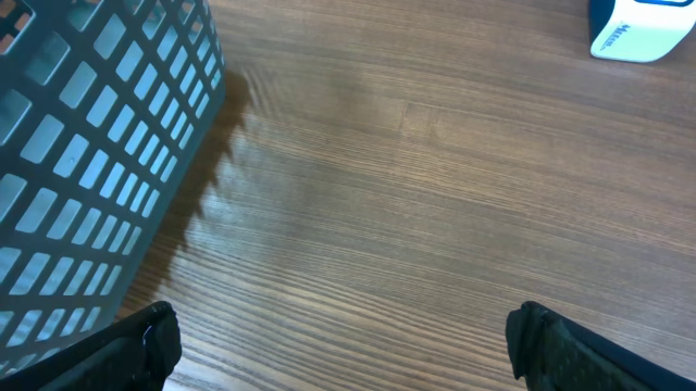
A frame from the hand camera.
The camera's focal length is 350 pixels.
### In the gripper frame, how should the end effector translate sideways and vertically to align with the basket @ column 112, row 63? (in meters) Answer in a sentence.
The alignment correction needed for the basket @ column 112, row 63 in the tool frame is 0.148 meters to the left and 0.051 meters up.

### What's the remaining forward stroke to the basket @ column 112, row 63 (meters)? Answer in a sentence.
Moving straight along its axis, the tool tip reaches the level of the basket @ column 112, row 63 after 0.162 meters.

